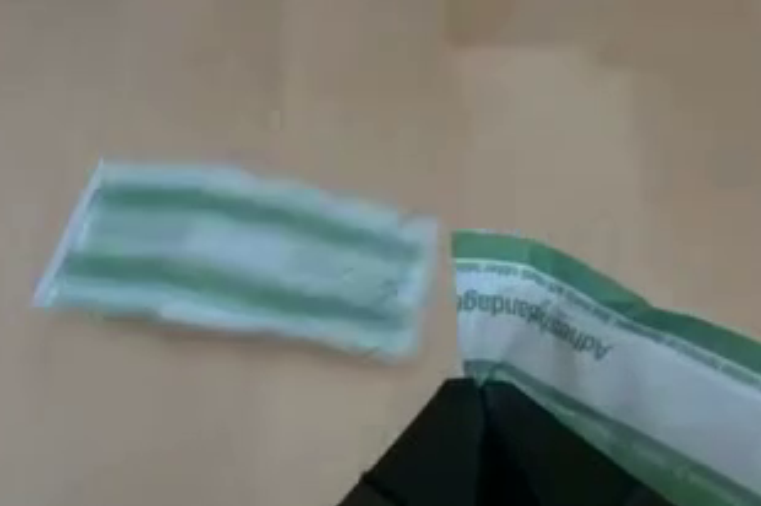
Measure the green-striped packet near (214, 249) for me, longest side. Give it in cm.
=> 9.0 cm
